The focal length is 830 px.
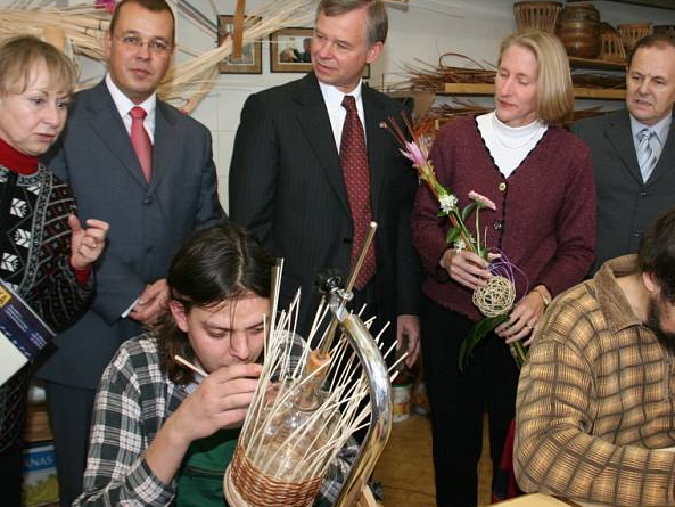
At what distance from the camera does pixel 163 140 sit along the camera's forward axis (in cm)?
271

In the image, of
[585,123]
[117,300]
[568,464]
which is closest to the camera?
[568,464]

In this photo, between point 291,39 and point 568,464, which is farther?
point 291,39

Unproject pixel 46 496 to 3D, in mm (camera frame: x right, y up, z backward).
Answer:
(-1260, -1051, -3644)

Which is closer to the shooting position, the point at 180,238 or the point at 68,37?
the point at 180,238

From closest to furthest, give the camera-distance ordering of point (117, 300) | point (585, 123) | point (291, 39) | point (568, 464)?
point (568, 464)
point (117, 300)
point (585, 123)
point (291, 39)

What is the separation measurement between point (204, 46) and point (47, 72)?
1911 millimetres

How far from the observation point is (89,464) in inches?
60.9

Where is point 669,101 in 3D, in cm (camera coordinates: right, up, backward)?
(121, 55, -297)

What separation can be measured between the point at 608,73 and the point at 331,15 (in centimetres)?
345

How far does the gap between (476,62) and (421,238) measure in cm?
246

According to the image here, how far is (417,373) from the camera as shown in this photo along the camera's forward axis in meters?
4.72

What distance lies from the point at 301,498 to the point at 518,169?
171 centimetres

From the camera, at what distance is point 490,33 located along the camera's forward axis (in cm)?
507

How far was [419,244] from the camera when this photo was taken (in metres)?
2.79

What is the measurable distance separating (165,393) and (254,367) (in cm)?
39

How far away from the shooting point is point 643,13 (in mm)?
5848

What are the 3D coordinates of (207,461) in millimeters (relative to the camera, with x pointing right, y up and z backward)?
(-259, -417, -1666)

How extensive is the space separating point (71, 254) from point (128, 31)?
0.78 meters

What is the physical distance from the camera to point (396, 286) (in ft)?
9.70

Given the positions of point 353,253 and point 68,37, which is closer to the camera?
point 353,253

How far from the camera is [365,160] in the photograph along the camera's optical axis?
9.12 feet

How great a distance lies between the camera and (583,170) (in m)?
2.73
